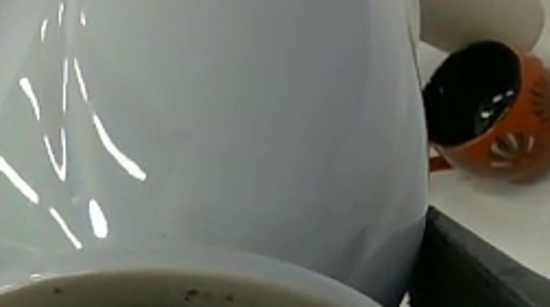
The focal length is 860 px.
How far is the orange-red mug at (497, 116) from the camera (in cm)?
51.6
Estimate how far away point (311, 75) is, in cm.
11.5
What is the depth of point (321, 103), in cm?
11.4
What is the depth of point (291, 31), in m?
0.12
